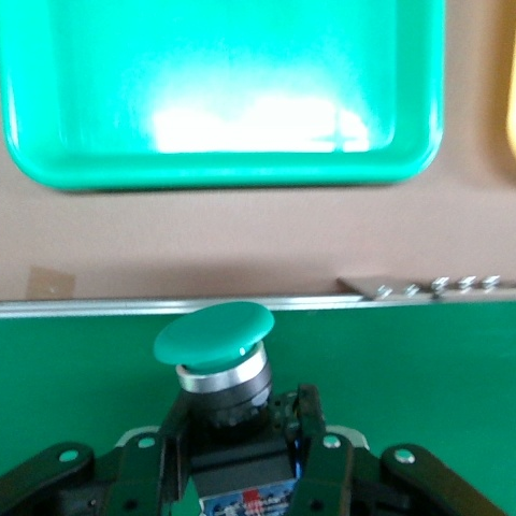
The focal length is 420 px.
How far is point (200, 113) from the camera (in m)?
0.260
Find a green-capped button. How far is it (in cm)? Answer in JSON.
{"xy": [215, 335], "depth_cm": 13.5}
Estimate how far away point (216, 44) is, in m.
0.256
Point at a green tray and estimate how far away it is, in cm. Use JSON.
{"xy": [223, 76], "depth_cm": 25.8}
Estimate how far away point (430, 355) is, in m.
0.217
